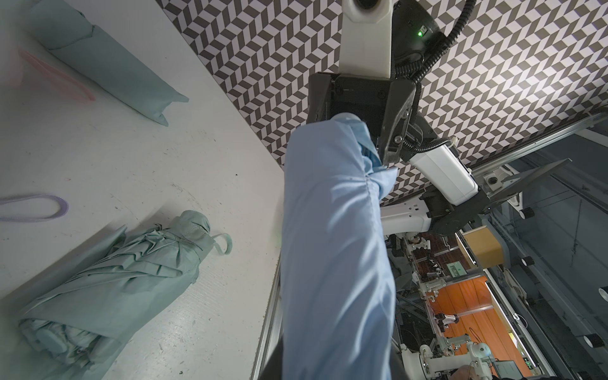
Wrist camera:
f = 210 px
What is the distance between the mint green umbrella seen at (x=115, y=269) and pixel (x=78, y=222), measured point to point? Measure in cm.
7.5
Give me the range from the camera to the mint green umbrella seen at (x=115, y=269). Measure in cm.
20.3
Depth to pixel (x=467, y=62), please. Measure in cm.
58.1
